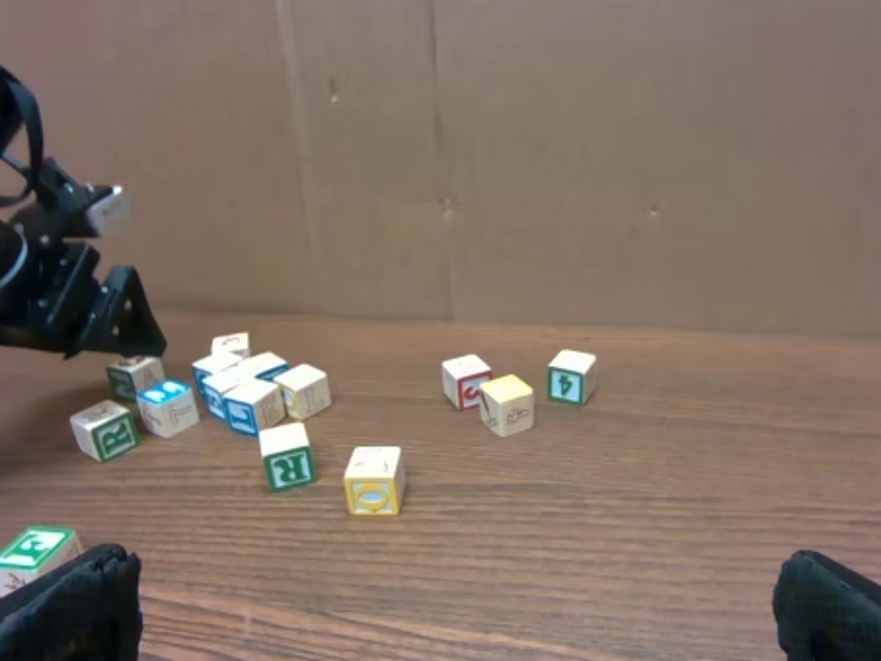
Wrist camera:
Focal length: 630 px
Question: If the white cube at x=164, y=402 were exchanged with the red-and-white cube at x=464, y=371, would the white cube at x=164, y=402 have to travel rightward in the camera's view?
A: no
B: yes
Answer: B: yes

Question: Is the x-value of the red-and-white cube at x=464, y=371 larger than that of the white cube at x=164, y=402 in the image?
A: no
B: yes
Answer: B: yes

